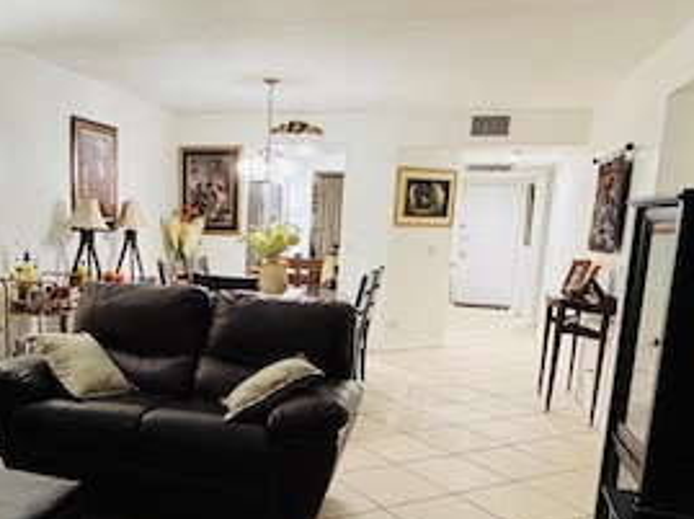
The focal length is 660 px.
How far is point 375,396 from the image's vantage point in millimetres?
5232

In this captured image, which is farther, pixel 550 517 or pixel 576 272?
pixel 576 272

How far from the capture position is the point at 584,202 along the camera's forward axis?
22.8ft

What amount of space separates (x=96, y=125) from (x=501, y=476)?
4.35 metres

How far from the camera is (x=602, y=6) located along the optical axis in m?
3.85

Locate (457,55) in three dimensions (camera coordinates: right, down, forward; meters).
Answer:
(0.69, -1.33, 4.88)

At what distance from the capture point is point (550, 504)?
10.9ft

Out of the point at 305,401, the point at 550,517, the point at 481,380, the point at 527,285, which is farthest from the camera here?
the point at 527,285

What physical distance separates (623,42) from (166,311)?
3.24 meters

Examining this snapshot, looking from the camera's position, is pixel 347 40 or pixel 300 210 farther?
pixel 300 210

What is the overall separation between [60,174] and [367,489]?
11.8 feet

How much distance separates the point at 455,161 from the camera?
287 inches

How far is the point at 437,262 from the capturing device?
7195 millimetres

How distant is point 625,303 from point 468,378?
3.48 meters

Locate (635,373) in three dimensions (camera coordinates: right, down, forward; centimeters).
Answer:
(100, 43, 249)

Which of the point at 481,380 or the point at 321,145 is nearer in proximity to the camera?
the point at 481,380

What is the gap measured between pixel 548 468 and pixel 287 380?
6.20 feet

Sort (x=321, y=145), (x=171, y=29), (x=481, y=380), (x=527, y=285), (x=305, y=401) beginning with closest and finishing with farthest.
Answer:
(x=305, y=401) < (x=171, y=29) < (x=481, y=380) < (x=321, y=145) < (x=527, y=285)

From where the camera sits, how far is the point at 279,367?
2.86 metres

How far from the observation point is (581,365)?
5.91 meters

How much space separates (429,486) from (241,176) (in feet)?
15.3

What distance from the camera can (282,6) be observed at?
3778mm

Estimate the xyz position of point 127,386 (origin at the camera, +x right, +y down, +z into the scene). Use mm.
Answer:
(-1100, 636, 3083)
